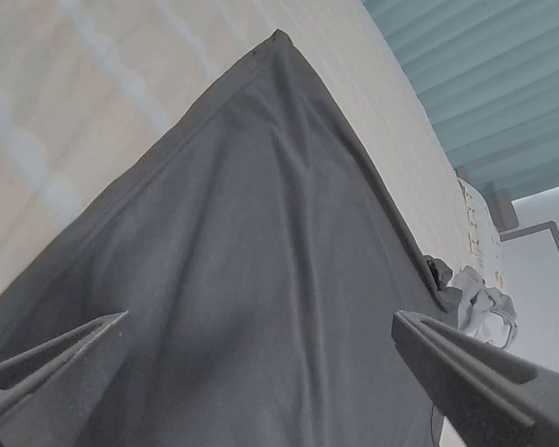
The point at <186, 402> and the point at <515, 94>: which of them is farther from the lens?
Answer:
The point at <515, 94>
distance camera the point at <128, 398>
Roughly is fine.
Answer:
Around 11 centimeters
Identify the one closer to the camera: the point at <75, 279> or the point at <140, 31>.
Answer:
The point at <75, 279>
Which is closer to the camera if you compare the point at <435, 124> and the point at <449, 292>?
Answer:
The point at <449, 292>
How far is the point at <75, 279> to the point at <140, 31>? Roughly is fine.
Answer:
Around 17 centimeters
